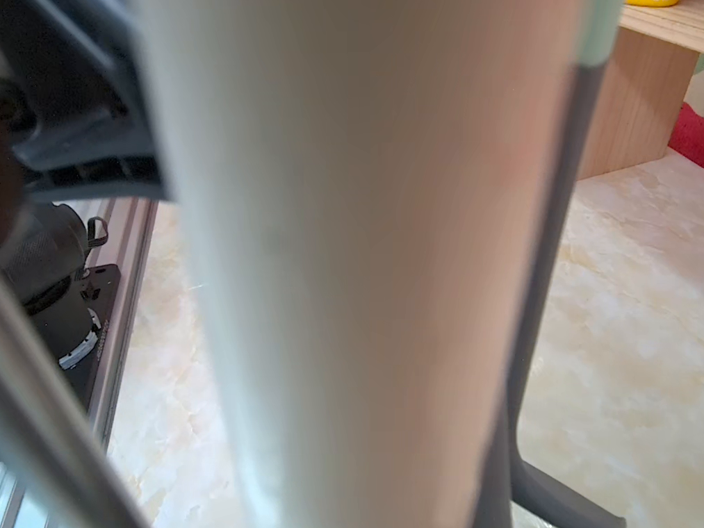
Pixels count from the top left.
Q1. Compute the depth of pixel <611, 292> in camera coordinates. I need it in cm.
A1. 45.3 cm.

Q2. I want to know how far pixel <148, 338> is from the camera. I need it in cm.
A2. 43.8 cm.

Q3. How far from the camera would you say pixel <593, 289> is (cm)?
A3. 45.8 cm.

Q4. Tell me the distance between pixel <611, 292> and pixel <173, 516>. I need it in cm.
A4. 41.3 cm.

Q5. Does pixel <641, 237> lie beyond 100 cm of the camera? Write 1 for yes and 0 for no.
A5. 0

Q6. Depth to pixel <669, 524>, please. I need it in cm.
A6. 30.5 cm.

